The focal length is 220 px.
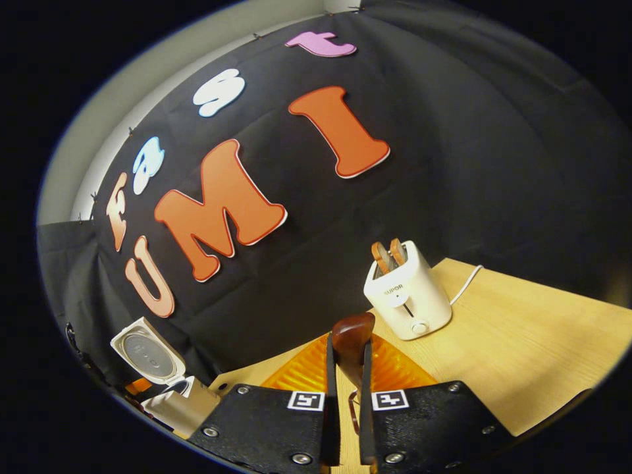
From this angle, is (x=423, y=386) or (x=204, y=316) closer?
(x=423, y=386)

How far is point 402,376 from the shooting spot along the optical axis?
79 millimetres

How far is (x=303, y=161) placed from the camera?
1.330ft

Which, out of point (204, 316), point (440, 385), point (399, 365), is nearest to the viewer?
point (440, 385)

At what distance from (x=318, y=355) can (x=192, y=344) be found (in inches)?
17.91

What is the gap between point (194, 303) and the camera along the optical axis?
37.9 centimetres

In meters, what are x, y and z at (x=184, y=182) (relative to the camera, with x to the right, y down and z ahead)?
(-0.288, -0.132, 0.378)

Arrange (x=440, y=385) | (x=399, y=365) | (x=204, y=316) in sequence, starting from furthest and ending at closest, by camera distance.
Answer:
1. (x=204, y=316)
2. (x=399, y=365)
3. (x=440, y=385)

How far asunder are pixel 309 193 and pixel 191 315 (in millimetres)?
395

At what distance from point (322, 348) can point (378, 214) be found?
38.0 centimetres

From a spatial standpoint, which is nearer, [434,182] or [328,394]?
[328,394]

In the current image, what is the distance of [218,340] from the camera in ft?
1.261

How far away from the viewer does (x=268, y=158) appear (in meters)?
0.397

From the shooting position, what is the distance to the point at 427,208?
457 mm

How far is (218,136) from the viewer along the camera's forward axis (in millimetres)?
385

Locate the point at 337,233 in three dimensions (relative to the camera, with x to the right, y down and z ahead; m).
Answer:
(0.043, -0.008, 0.429)

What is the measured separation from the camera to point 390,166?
0.433 metres

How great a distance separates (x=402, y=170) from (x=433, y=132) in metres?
0.162

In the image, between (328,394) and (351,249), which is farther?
(351,249)

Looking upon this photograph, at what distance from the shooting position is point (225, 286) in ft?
1.276

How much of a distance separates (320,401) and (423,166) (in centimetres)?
53.9

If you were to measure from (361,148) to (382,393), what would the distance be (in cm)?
45.3

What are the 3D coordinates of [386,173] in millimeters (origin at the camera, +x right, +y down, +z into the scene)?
(155, -164, 435)
